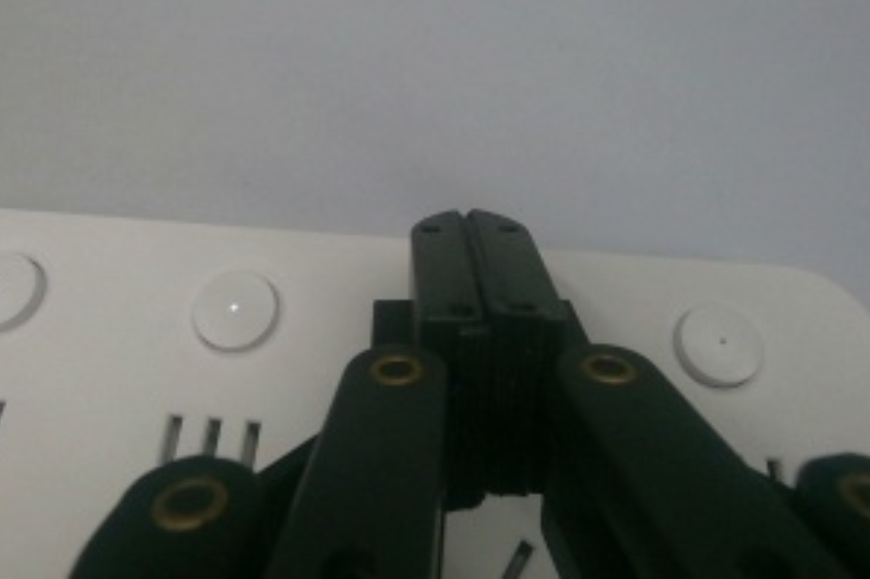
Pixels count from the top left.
Q1. Which side of the photo is the round button at (718, 342) on, left or right?
A1. right

Q2. Turning the photo upside down by flipping it top to bottom, on which side would the round button at (718, 342) appear, left or right?
A2. right

